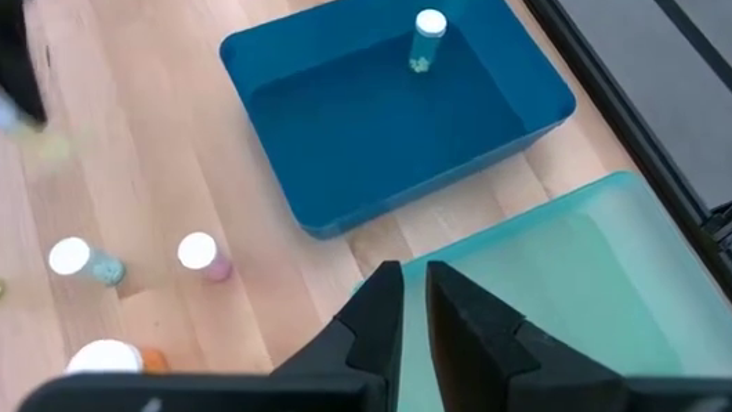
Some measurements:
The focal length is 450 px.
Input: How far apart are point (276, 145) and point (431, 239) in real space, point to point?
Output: 16.4 centimetres
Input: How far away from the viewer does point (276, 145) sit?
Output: 41.1 centimetres
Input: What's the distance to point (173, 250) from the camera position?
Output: 36.7 centimetres
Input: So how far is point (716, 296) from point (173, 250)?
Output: 43.6 centimetres
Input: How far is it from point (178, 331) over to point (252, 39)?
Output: 24.6 centimetres
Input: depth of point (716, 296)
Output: 34.6 centimetres
